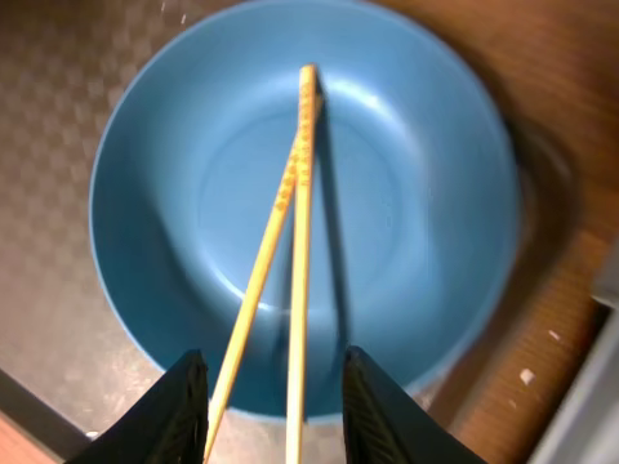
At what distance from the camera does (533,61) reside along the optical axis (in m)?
0.240

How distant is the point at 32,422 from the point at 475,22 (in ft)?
1.184

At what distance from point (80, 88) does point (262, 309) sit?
0.188 m

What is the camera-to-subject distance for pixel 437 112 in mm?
211

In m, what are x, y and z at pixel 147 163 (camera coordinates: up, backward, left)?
(0.039, -0.227, 0.091)

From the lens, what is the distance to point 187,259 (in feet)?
0.801

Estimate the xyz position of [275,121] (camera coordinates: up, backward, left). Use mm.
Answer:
(64, -244, 21)

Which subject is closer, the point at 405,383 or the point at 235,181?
the point at 405,383

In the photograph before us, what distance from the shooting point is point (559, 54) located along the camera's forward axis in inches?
9.40

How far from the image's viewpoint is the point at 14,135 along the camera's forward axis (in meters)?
0.263

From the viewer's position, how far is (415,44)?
19.9 cm

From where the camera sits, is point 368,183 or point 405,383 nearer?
point 405,383

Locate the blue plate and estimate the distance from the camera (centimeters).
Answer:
[409, 258], 23.1 centimeters

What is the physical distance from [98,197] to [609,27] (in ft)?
0.927

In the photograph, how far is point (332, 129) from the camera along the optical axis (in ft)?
0.791

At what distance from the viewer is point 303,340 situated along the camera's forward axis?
0.641 ft

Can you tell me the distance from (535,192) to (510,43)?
0.084 meters
